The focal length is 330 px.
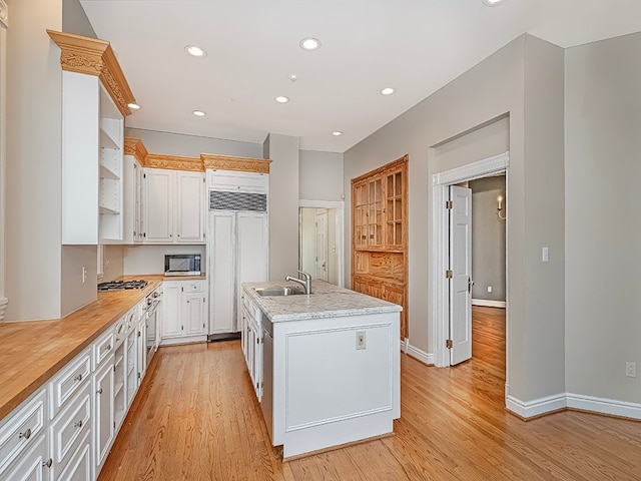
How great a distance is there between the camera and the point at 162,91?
357cm

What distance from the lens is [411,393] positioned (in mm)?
3029

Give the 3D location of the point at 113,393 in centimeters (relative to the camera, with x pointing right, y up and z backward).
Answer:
(-135, -99, -212)

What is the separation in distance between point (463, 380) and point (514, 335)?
0.93 m

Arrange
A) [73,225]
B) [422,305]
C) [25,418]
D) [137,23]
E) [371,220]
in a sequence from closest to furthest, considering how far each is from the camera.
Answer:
[25,418]
[73,225]
[137,23]
[422,305]
[371,220]

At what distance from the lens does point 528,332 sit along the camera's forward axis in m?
2.58

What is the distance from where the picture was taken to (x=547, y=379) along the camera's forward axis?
2645 mm

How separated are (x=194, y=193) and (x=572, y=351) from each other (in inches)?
185

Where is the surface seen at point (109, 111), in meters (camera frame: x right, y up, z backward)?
(-1.59, 0.97, -2.45)

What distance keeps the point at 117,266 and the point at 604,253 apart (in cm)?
536

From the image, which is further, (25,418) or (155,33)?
(155,33)

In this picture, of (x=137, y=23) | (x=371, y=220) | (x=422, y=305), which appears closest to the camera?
(x=137, y=23)

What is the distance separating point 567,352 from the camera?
9.00 ft

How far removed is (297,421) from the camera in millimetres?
2111

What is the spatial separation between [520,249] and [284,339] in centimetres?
198

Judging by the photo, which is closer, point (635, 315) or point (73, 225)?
point (73, 225)

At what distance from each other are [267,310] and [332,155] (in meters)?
4.21

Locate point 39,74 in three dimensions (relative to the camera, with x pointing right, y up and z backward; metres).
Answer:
(-1.70, 1.00, -1.96)

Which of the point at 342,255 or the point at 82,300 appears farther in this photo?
the point at 342,255

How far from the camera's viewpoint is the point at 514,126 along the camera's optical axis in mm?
2646

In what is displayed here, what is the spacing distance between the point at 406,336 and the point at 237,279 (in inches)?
96.8

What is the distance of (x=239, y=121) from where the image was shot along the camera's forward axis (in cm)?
445

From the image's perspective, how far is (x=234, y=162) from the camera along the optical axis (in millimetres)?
4730
